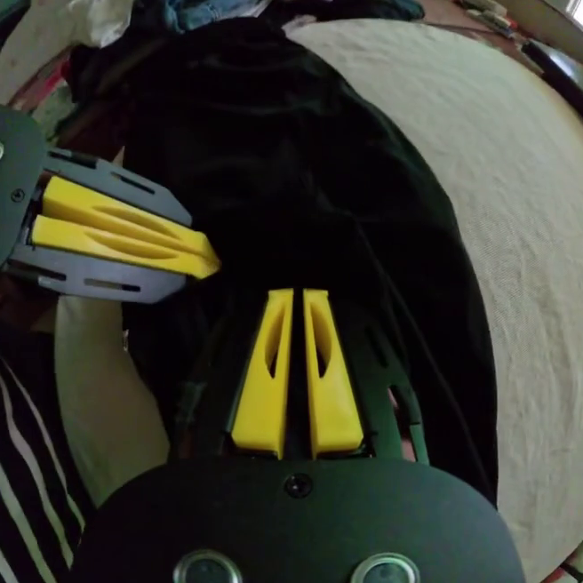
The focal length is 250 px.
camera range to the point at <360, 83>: 9.1in.
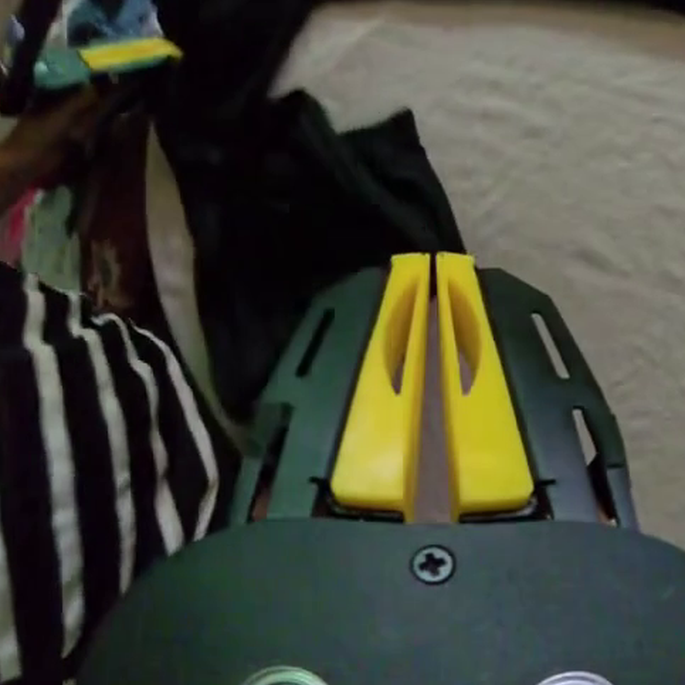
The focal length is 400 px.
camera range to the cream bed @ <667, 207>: 7.2in.
